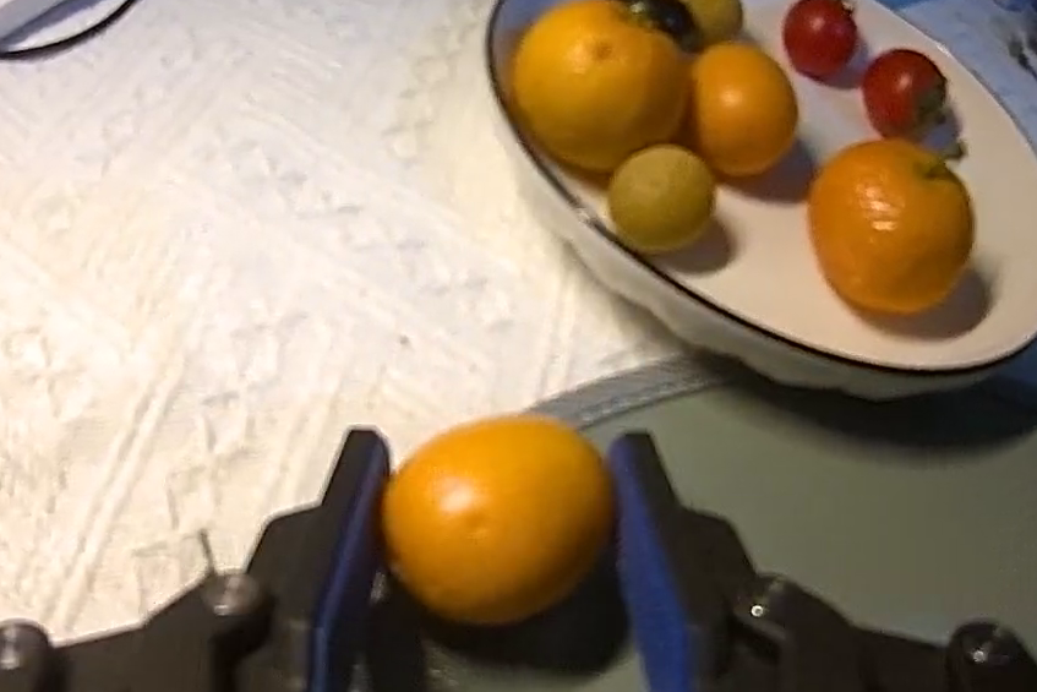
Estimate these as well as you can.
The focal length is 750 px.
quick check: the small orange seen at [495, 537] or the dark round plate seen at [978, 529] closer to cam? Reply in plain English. Of the dark round plate seen at [978, 529] and the small orange seen at [495, 537], the one nearer the lens is the small orange.
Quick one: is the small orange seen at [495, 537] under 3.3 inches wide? yes
